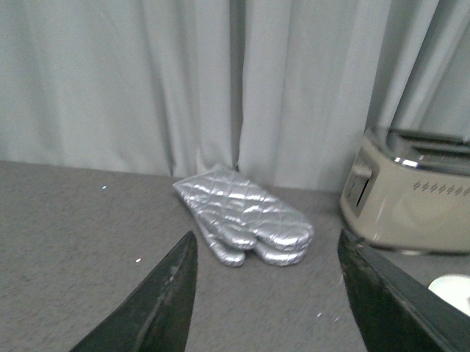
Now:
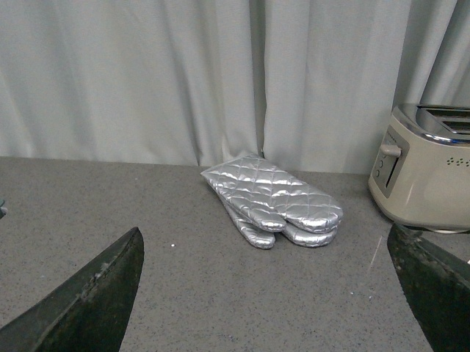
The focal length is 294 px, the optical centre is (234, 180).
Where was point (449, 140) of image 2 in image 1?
[416, 165]
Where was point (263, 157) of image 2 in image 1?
[237, 170]
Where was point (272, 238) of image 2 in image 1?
[241, 256]
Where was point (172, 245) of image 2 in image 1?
[138, 260]
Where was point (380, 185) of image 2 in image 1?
[351, 205]
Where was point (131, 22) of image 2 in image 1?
[106, 25]
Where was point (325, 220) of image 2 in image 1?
[296, 239]
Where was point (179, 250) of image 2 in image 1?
[145, 266]
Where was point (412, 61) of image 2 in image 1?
[384, 86]
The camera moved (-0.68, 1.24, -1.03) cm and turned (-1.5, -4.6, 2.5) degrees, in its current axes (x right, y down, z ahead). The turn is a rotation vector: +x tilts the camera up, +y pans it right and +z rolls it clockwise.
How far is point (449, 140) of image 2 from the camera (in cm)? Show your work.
Match in image 1: (416, 165)
Lens distortion: small
With the camera's turn undone = (416, 165) rotated by (1.5, 4.6, -2.5) degrees = (450, 147)
Shift in y = 147 − 140 = 7 px, too small to triangulate
Depth ≈ 43.1 cm
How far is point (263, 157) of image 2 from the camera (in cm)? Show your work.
Match in image 1: (237, 170)
Lens distortion: small
With the camera's turn undone = (237, 170) rotated by (1.5, 4.6, -2.5) degrees = (260, 162)
Shift in y = 162 − 157 = 5 px, too small to triangulate
Depth ≈ 68.7 cm
